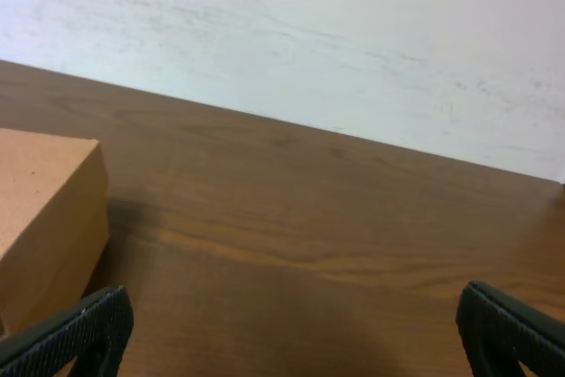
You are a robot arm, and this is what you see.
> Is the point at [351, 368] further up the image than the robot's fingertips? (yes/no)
No.
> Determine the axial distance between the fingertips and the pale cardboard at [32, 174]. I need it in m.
The pale cardboard at [32, 174]: 0.111m.
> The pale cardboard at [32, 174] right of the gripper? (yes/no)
No.
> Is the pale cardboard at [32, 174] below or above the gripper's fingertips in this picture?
In the picture, the pale cardboard at [32, 174] is above the gripper's fingertips.
